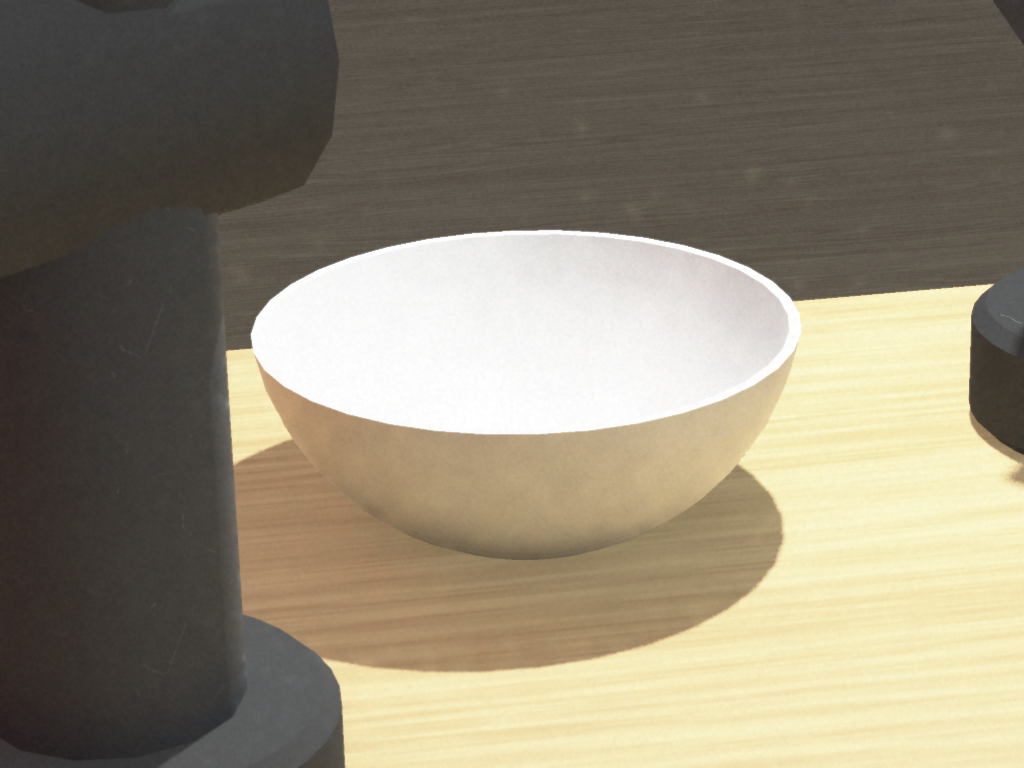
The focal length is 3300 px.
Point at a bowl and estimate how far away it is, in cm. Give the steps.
Location: (527, 369)
Endpoints: (268, 395), (780, 395)
Span in the image = 780 - 268 = 512 px
True span ≈ 13.3 cm
Depth = focal length · true span / span in the image = 3300 · 13.3 / 512 = 85.7 cm
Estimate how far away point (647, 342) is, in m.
0.938
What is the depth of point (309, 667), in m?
0.744
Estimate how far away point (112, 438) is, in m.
0.679
